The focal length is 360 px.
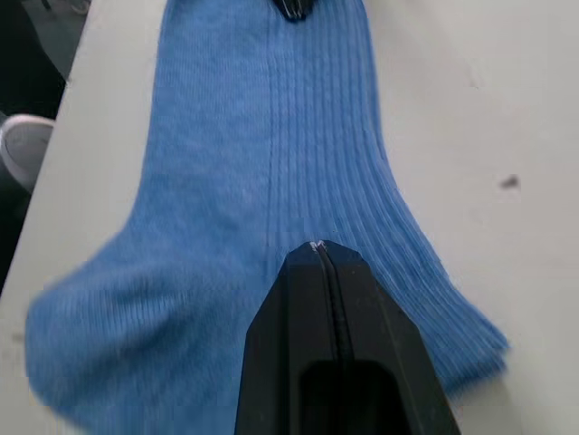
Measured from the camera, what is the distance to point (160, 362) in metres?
0.081

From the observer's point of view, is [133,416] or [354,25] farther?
[354,25]

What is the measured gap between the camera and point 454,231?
10.4 cm

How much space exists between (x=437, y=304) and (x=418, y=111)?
7.2cm

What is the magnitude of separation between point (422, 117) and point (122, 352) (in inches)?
4.64

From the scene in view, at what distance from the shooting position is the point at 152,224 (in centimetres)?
11.2

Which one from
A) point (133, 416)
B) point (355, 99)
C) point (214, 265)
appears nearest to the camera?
point (133, 416)

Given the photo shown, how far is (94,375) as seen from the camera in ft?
0.259

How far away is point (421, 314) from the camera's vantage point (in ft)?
0.288

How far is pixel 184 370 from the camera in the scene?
0.268ft

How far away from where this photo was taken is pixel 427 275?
0.312ft

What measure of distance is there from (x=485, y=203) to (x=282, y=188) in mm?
63

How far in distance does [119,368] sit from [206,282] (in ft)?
0.090

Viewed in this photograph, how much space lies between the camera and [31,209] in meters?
0.123

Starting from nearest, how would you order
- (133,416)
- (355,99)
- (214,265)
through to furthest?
(133,416) → (214,265) → (355,99)

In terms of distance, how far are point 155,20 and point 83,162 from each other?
8.3 centimetres

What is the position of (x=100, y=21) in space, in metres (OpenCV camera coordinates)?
(-0.093, -0.095, 0.172)

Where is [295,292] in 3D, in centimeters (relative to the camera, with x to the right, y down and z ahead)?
(0.1, 1.5, 6.8)

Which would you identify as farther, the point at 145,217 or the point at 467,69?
the point at 467,69

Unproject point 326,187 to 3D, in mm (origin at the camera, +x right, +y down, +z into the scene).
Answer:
(12, -9, 112)

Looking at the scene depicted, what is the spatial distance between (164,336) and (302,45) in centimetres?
11.8

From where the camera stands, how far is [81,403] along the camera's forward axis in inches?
3.11

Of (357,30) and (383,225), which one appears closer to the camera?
(383,225)
